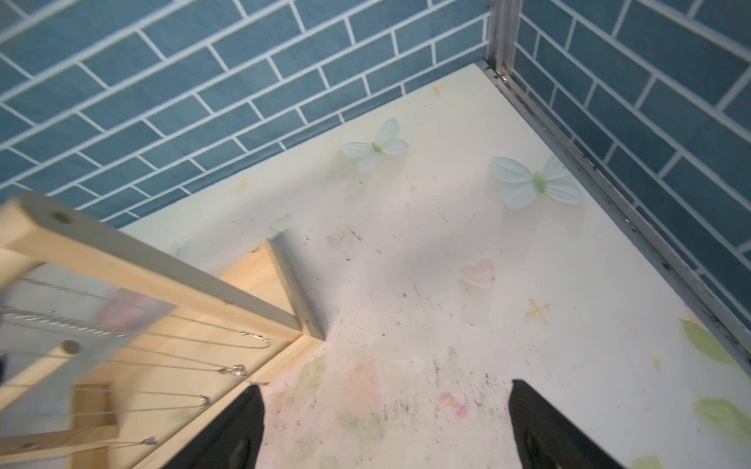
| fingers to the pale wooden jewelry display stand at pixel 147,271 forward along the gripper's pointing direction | 2.6 in |
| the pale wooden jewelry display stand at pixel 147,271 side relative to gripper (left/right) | left |
